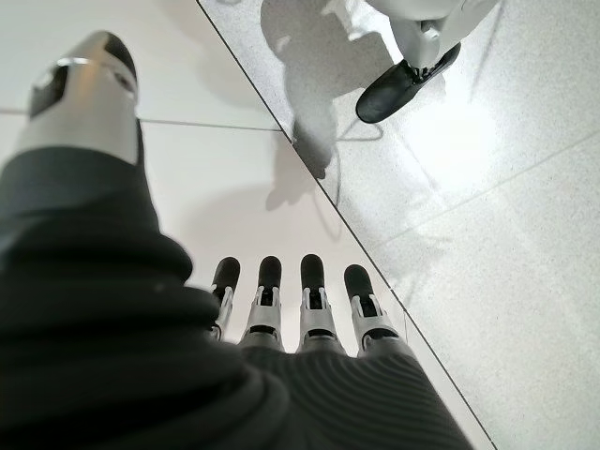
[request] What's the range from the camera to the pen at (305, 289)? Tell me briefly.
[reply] I can't spot any pen.
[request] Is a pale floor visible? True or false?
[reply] True.
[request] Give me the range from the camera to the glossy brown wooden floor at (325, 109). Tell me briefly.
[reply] I can't answer that: there isn't a glossy brown wooden floor in the photo.
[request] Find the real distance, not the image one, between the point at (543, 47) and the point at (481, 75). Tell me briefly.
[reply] 0.089 m
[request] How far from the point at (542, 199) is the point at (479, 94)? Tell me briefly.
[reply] 0.213 m
